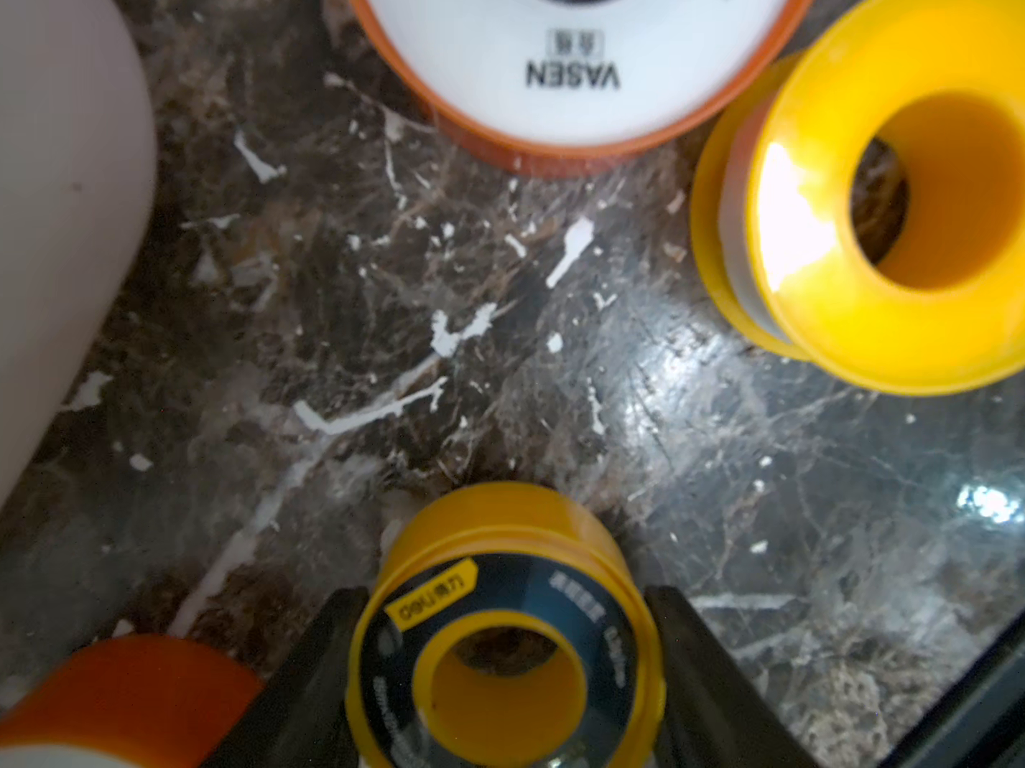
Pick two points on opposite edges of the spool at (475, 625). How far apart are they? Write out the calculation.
True size ≈ 4.9 cm
Edge pixels: (358, 625), (654, 625)
Apparent size = 654 - 358 = 296 px
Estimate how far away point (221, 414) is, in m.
0.10
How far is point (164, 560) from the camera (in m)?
0.11
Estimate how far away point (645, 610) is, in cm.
8.1
